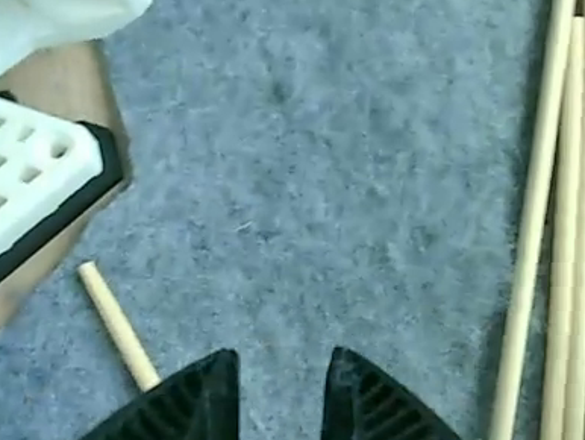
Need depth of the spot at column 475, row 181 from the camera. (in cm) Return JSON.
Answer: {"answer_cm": 19.4}
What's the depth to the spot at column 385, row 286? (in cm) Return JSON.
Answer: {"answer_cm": 18.8}
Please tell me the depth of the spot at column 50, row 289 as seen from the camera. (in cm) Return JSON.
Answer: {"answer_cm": 18.0}
